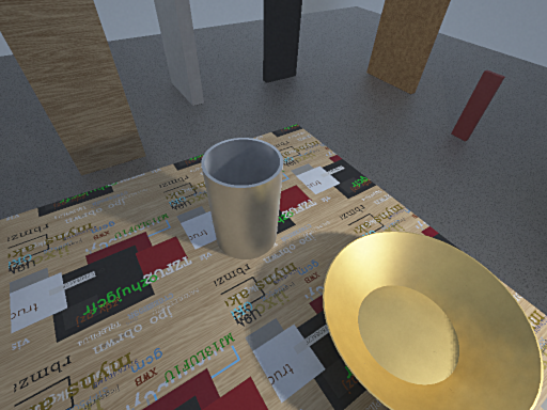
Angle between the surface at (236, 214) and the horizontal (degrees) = 89
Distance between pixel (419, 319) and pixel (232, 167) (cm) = 36.2
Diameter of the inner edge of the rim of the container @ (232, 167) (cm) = 10.4
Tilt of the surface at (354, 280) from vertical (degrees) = 43
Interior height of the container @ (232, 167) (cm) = 16.0
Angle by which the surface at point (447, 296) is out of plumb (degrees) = 44
